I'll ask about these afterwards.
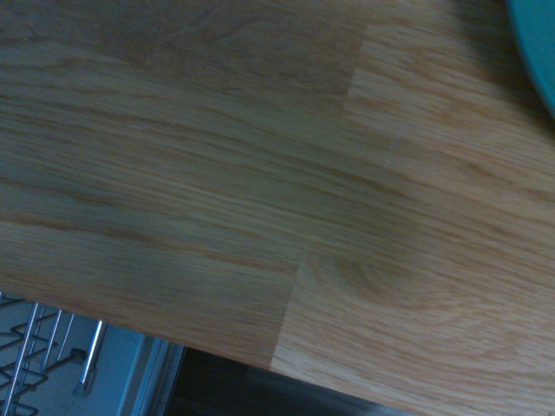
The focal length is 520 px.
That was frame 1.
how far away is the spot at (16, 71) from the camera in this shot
About 23.1 cm
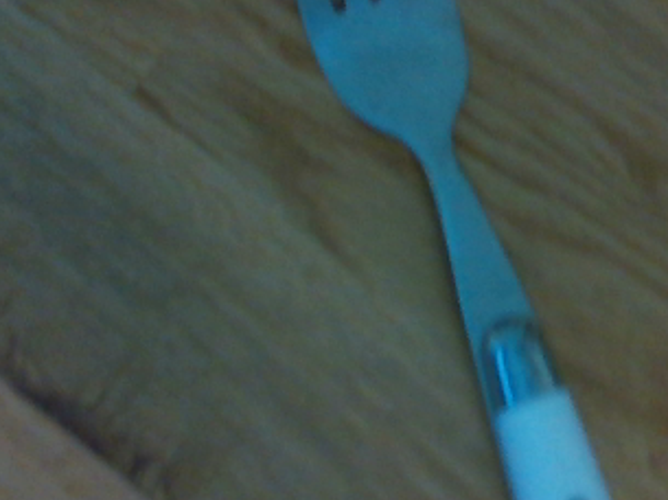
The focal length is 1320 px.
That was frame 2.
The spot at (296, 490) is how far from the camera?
About 22.1 cm
